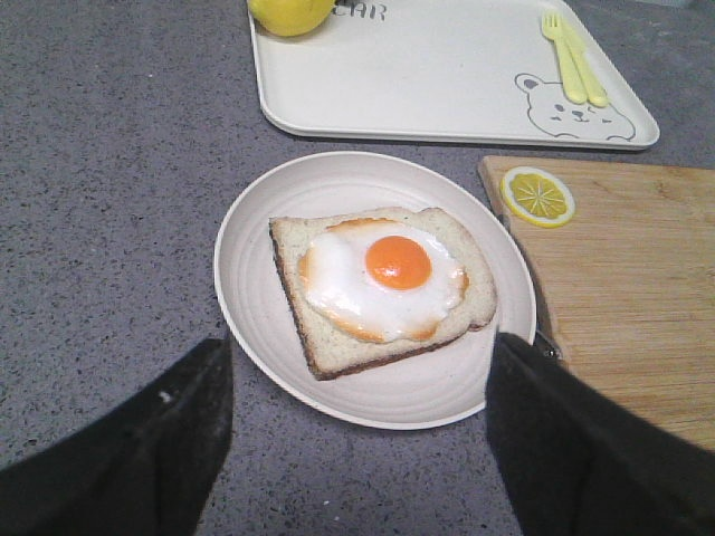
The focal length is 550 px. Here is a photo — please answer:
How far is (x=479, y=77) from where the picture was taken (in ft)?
1.75

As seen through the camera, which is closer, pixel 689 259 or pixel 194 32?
pixel 689 259

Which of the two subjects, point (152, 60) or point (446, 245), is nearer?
point (446, 245)

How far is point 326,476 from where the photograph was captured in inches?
10.90

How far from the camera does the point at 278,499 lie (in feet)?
0.87

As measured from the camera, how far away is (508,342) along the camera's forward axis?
104 mm

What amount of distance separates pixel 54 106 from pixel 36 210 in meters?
0.10

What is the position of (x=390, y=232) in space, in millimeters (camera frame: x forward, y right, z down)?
(350, 21, -7)

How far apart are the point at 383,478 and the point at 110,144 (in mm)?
279

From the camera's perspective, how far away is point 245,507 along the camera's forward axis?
10.22 inches

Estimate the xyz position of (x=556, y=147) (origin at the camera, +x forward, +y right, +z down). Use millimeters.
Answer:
(493, 178, -85)

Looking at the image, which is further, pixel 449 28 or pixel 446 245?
pixel 449 28

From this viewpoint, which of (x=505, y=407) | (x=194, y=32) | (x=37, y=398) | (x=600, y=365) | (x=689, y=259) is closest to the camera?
(x=505, y=407)

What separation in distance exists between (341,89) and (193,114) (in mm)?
129

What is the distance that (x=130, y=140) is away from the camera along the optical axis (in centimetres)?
38.3

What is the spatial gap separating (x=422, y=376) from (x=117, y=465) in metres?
0.26

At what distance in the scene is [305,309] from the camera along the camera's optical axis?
0.31 m

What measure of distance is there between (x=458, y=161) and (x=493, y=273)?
4.82 inches

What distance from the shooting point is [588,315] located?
36.2 centimetres

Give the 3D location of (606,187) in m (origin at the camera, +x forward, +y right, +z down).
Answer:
(0.451, 0.203, -0.046)

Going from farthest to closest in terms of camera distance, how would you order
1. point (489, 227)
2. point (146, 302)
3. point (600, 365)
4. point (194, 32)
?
point (194, 32) > point (489, 227) > point (600, 365) > point (146, 302)

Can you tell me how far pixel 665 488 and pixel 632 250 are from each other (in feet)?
1.27

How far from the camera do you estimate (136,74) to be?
427mm
